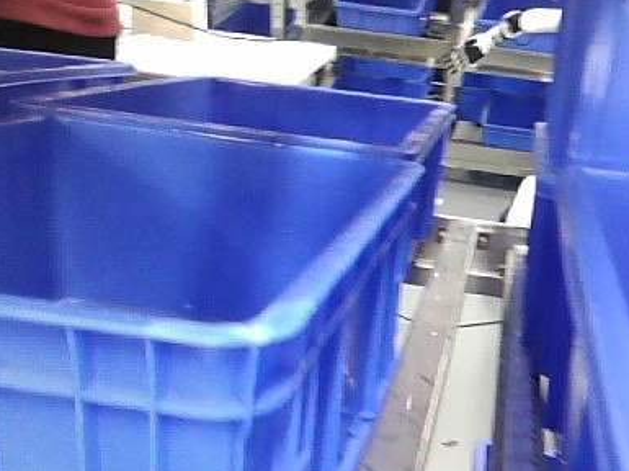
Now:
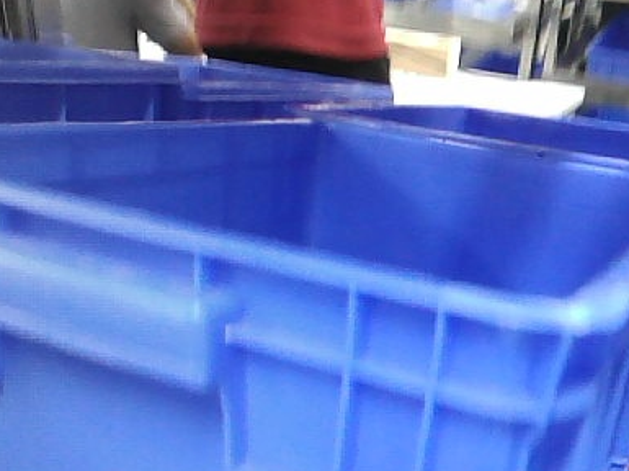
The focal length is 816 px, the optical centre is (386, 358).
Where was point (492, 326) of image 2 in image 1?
[193, 346]
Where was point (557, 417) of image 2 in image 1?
[260, 413]
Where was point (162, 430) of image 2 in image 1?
out of view
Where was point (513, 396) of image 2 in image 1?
[222, 400]
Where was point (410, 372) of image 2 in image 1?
[134, 390]
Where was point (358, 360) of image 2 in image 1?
[86, 386]
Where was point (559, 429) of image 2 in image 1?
[269, 419]
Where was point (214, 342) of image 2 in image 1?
out of view
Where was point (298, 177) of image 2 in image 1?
[35, 176]
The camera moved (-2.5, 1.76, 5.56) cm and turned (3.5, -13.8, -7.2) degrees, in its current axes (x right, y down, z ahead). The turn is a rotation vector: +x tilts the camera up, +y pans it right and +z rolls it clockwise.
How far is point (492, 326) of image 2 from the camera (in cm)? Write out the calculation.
Same point in image 1: (193, 346)
Lens distortion: small
With the camera's turn undone = (193, 346) rotated by (-3.5, 13.8, 7.2) degrees = (392, 384)
Disparity in x = 392 - 492 = -100 px
Pixels from centre = 392 - 386 = 6 px
Depth = (focal length × move right - pixels from centre × move ahead) / disparity = (816 × (-2.5) - 6 × 5.56) / (-100) = (-2040 - 33.36) / (-100) = -2073.36 / (-100) = 20.7 cm
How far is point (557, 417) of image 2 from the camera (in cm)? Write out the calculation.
Same point in image 1: (260, 413)
Lens distortion: small
With the camera's turn undone = (260, 413) rotated by (-3.5, 13.8, 7.2) degrees = (448, 459)
Disparity in x = 448 - 557 = -109 px
Pixels from centre = 448 - 386 = 62 px
Depth = (focal length × move right - pixels from centre × move ahead) / disparity = (816 × (-2.5) - 62 × 5.56) / (-109) = (-2040 - 344.72) / (-109) = -2384.72 / (-109) = 21.9 cm
